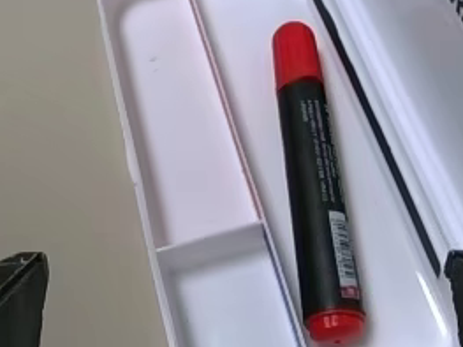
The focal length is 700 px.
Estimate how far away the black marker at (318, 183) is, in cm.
22.5
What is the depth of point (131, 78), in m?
0.27
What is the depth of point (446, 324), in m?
0.21
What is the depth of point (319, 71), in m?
0.25
